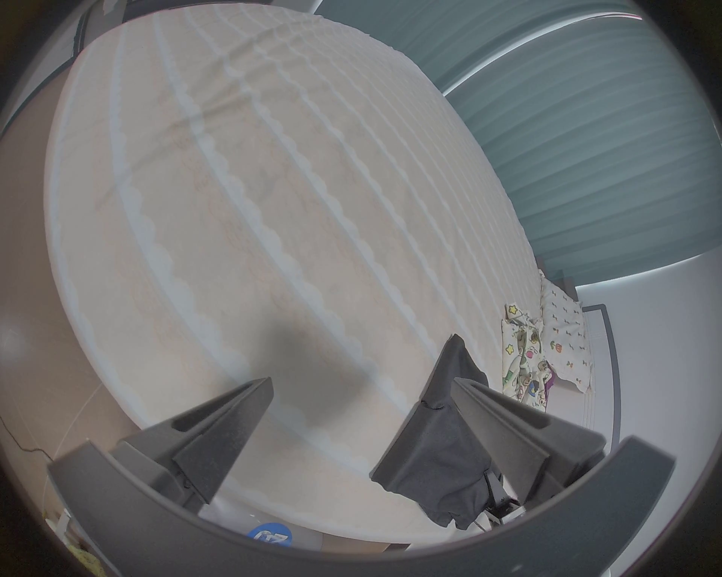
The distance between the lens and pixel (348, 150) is 213 millimeters.
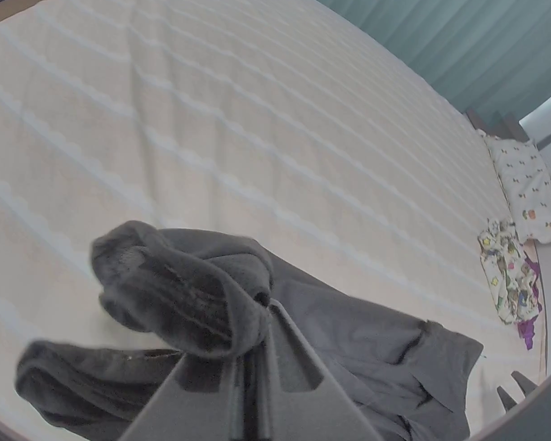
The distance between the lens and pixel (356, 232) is 314 millimeters.
